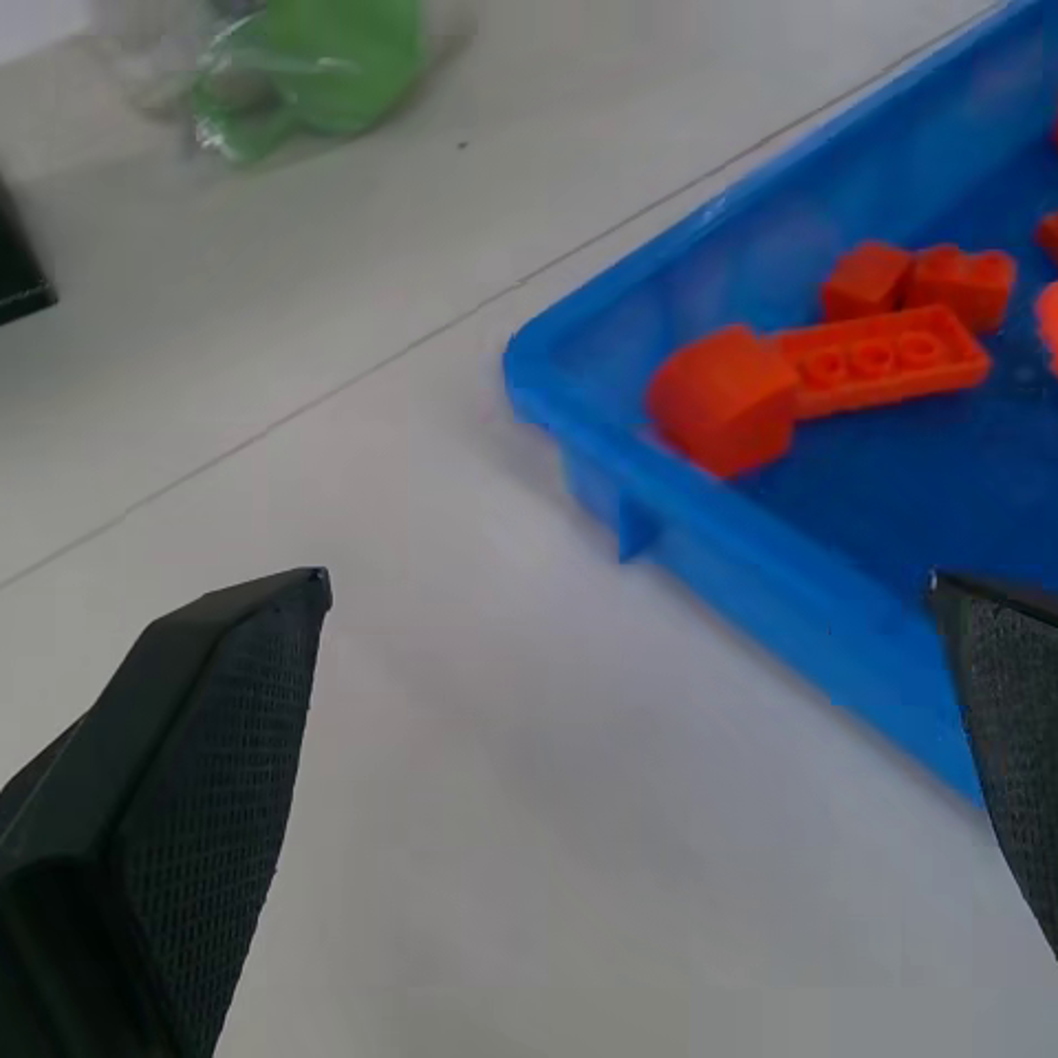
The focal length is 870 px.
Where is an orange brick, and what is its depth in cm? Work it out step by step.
Position in the image: (953, 276)
Endpoints: (914, 273), (1008, 297)
Size in the image = √((1008 - 914)² + (297 - 273)²) = 97 px
Actual size ≈ 2.9 cm
Distance = focal length × actual size / size in the image = 870 × 2.9 / 97 = 26.0 cm
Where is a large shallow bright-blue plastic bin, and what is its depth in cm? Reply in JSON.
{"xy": [816, 552], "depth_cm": 18.1}
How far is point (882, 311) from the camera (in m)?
0.279
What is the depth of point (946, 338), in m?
0.263
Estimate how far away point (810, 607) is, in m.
0.181
